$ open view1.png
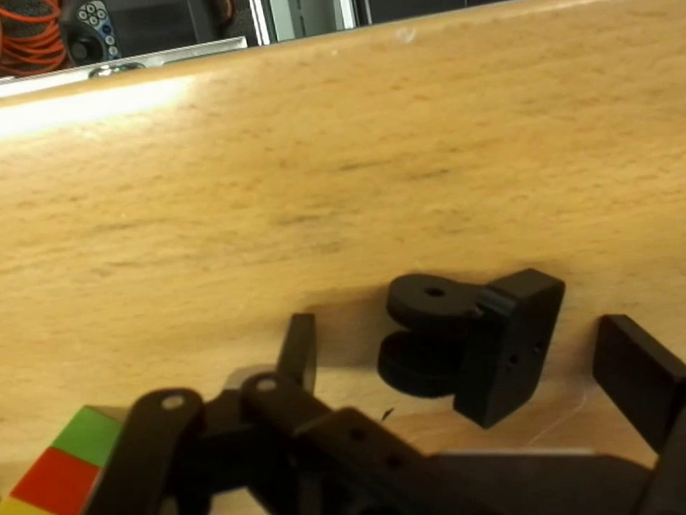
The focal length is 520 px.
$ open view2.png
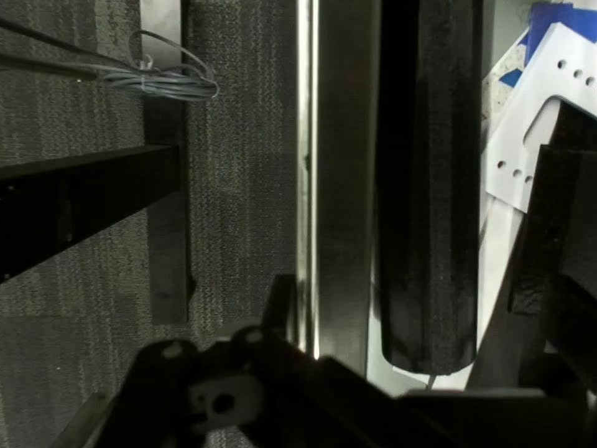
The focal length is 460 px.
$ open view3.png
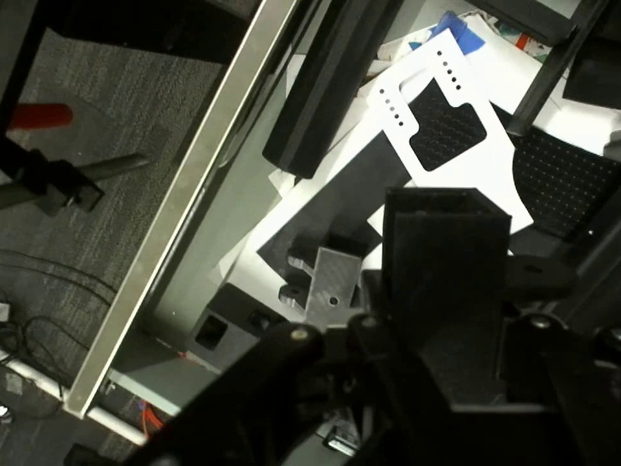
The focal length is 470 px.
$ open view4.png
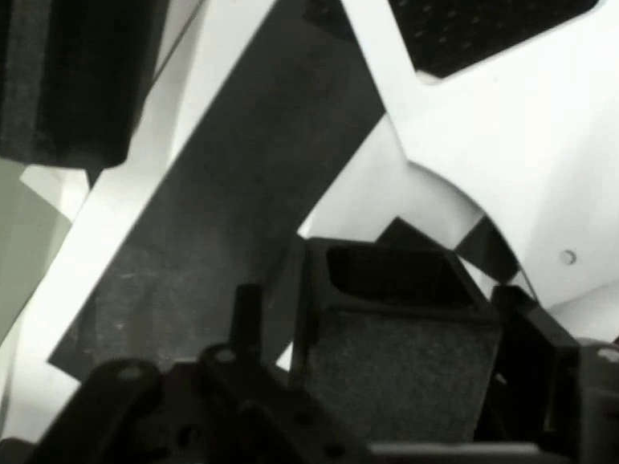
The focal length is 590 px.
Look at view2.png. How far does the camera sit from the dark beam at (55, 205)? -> 0.440 meters
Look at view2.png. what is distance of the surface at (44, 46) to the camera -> 0.861 meters
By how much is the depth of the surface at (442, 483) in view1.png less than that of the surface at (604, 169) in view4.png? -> 0.080 meters
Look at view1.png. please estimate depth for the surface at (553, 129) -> 0.135 meters
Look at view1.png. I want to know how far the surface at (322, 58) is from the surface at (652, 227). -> 0.100 meters
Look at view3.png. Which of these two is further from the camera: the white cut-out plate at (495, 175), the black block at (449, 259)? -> The white cut-out plate
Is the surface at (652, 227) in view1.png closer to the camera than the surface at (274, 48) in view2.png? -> Yes
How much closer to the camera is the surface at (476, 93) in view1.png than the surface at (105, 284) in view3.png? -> 1.123 meters
